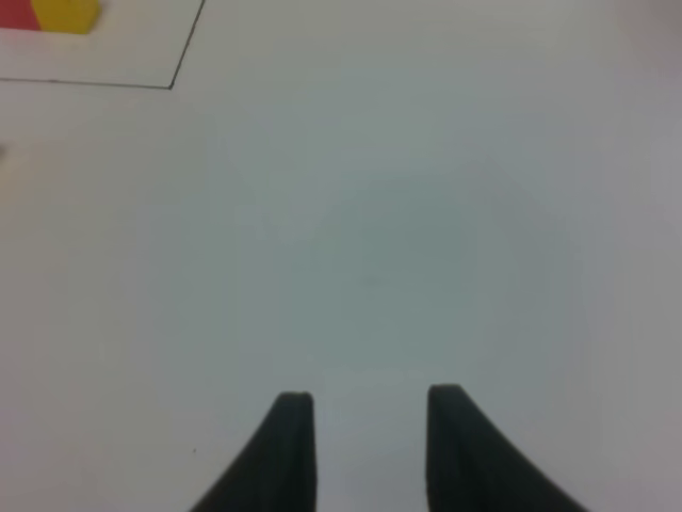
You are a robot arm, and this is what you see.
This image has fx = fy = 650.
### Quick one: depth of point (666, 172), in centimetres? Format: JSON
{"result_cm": 48.6}

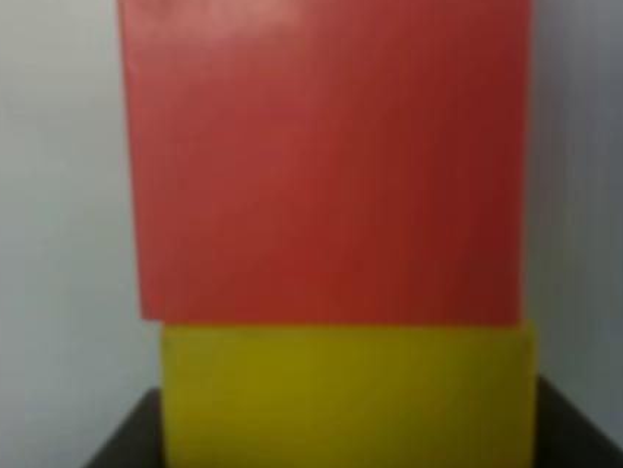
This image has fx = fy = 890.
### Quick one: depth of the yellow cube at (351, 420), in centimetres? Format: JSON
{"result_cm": 9.6}

